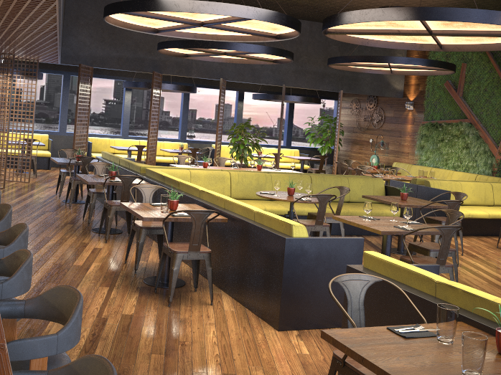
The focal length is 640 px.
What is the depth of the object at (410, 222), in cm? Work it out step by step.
Edge pixels: (400, 222), (422, 222)
Actual size ~ 23.7 cm
Size in the image = 422 - 400 = 22 px
Depth = focal length * actual size / size in the image = 640 * 23.7 / 22 = 689.5 cm
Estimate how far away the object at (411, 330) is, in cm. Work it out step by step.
Edge pixels: (392, 331), (436, 328)
Actual size ~ 22.6 cm
Size in the image = sqrt((436 - 392)**2 + (331 - 328)**2) = 44 px
Depth = focal length * actual size / size in the image = 640 * 22.6 / 44 = 328.7 cm
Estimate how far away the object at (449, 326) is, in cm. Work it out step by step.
Edge pixels: (449, 303), (443, 344)
Actual size ~ 20.0 cm
Size in the image = sqrt((449 - 443)**2 + (344 - 303)**2) = 41 px
Depth = focal length * actual size / size in the image = 640 * 20.0 / 41 = 312.2 cm
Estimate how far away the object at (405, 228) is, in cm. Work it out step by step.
Edge pixels: (394, 226), (415, 229)
Actual size ~ 21.7 cm
Size in the image = sqrt((415 - 394)**2 + (229 - 226)**2) = 21 px
Depth = focal length * actual size / size in the image = 640 * 21.7 / 21 = 661.3 cm
